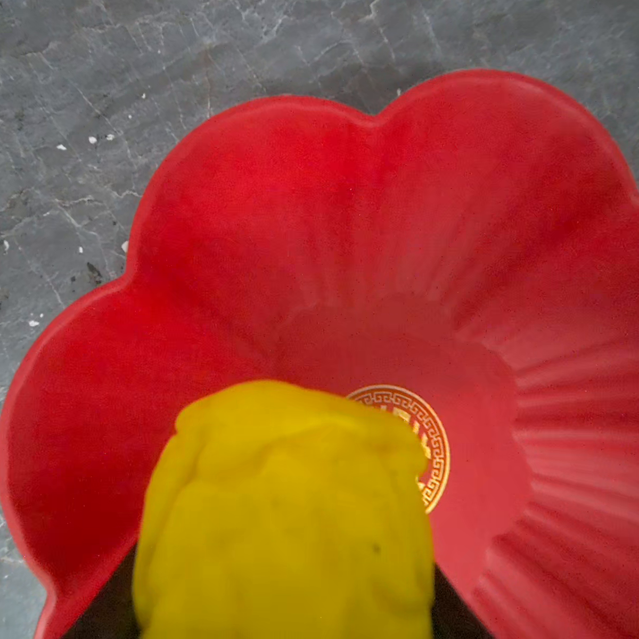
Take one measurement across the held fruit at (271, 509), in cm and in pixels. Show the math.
Physical span ≈ 5.3 cm
Opposite edges: (143, 509), (425, 509)
Span in the image = 425 - 143 = 282 px
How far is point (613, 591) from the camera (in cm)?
13.8
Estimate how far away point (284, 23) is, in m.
0.161
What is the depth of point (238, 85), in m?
0.159
